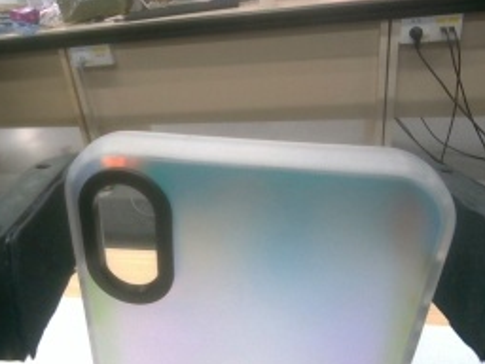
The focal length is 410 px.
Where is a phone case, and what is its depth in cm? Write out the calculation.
Position in the image: (304, 228)
Opposite edges: (76, 254), (444, 254)
Size in pixels = 444 − 76 = 368 px
True size ≈ 6.6 cm
Depth = focal length × true size ÷ size in pixels = 410 × 6.6 ÷ 368 = 7.4 cm
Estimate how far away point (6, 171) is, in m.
2.23
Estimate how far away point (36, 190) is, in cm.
8.1
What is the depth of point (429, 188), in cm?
6.6
